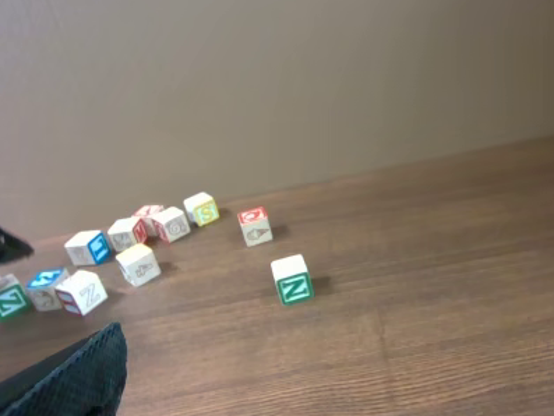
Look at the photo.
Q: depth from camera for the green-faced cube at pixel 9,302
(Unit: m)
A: ~0.459 metres
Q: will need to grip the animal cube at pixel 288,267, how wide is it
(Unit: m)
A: ~0.030 metres
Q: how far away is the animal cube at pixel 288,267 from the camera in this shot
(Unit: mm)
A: ~408 millimetres
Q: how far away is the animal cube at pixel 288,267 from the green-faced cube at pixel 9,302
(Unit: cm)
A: ~30.1 centimetres
